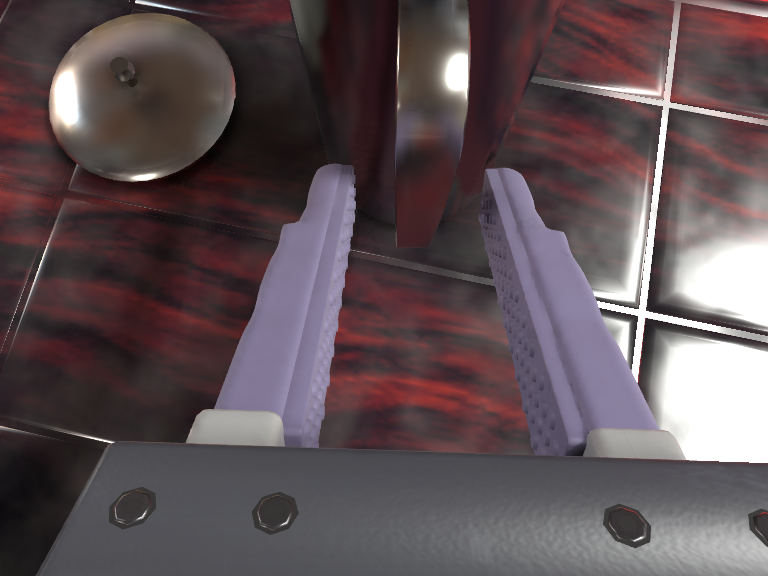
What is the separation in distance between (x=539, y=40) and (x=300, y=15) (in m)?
0.08

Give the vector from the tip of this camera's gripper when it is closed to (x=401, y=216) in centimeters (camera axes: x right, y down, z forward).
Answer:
(-0.4, 0.5, 1.6)

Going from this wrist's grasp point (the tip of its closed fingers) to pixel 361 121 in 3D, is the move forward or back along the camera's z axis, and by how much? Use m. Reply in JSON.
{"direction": "forward", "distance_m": 0.039}

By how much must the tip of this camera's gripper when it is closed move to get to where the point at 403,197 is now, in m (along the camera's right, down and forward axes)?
(-0.004, 0.002, -0.002)

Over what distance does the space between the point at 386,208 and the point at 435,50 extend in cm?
16.0

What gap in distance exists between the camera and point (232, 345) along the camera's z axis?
296 millimetres

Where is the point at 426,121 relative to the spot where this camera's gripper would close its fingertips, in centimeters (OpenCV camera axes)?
(0.0, -1.0, -3.6)

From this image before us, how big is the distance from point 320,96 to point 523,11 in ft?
0.30

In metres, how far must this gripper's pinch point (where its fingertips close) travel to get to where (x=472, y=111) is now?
0.05

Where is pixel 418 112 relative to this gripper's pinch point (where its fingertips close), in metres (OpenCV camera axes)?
(-0.002, -0.012, -0.038)

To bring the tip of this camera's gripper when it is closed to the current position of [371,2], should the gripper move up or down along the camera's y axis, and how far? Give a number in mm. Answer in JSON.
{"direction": "up", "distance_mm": 45}

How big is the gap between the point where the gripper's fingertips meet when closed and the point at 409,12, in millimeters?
51

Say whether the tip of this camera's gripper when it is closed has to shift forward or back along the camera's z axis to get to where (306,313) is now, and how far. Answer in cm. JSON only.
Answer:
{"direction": "back", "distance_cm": 6.3}

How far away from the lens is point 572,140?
32.0 centimetres

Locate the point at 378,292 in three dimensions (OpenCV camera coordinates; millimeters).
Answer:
(-3, 3, 302)

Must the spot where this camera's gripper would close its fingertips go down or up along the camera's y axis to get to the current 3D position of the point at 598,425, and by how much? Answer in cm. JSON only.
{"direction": "down", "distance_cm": 5.0}

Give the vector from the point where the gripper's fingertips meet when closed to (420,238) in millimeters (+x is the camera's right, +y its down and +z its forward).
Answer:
(4, 10, 47)

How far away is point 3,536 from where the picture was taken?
27.6cm

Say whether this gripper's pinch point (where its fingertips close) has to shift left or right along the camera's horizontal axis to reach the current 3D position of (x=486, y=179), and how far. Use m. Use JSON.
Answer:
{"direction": "right", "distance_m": 0.019}

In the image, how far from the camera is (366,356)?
0.965ft
